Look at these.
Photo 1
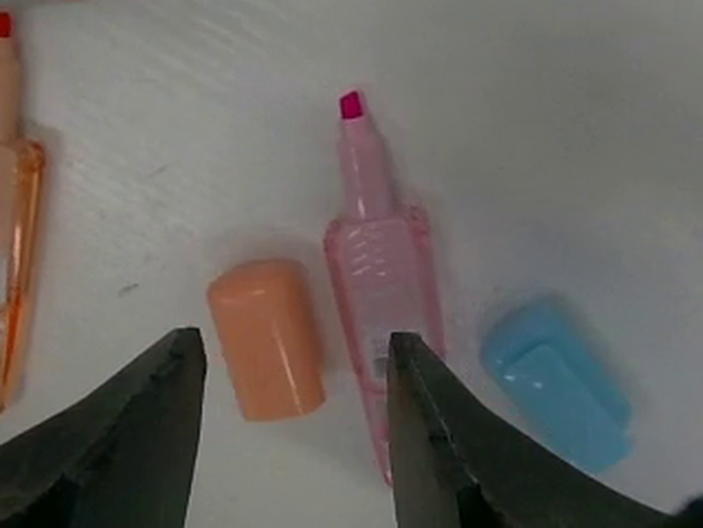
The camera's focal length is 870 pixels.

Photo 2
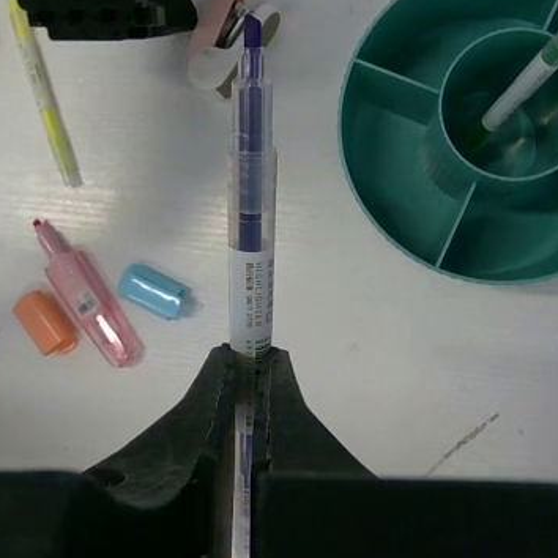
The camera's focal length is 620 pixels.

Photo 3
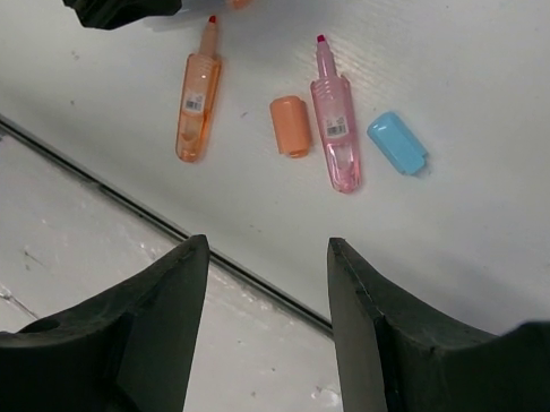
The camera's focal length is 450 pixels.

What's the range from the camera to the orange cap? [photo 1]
Roughly 8.7 inches
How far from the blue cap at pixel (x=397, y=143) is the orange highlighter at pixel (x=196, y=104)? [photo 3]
Roughly 6.1 inches
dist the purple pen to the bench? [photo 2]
Roughly 11.4 inches
